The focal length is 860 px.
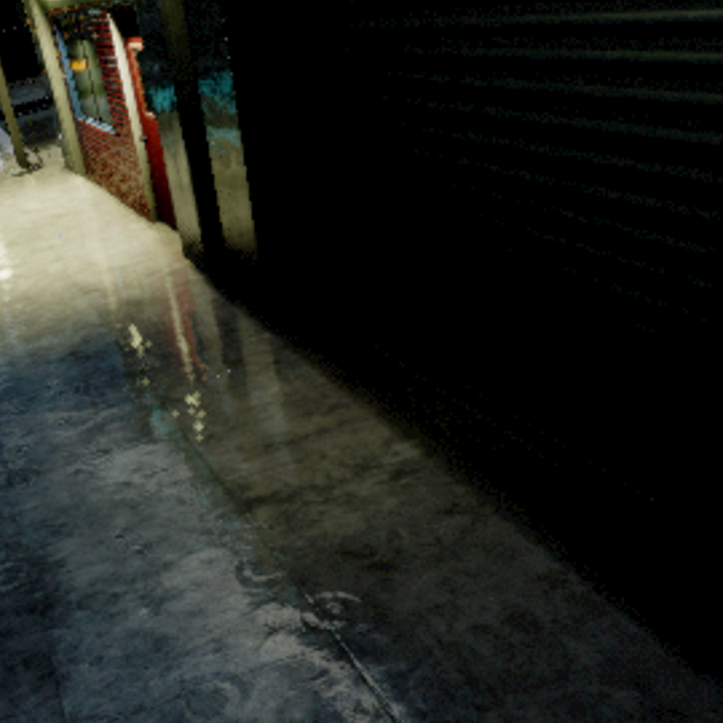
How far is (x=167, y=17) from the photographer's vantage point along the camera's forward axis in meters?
8.04

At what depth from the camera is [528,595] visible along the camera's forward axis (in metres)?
3.93

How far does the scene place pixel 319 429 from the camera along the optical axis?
5597 mm

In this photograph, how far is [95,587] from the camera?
13.8ft

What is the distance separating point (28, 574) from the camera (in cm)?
436

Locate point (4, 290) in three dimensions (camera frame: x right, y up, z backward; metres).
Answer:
(-4.08, 0.81, -9.55)

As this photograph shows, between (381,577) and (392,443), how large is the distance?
1.33m

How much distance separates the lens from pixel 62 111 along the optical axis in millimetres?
15236

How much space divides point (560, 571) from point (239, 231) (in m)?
5.18

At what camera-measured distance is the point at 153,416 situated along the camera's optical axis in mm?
6052

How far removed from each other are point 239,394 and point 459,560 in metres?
2.53

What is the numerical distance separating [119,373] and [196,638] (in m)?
3.53

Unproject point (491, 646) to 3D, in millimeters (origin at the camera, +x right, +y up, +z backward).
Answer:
(539, -1214, -3632)

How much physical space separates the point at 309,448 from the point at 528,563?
170 centimetres

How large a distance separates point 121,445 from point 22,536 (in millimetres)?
1120

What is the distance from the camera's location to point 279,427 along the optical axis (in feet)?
18.7

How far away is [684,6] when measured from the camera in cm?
383

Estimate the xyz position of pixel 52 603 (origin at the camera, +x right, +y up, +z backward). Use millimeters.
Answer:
(-1590, -1245, -4100)
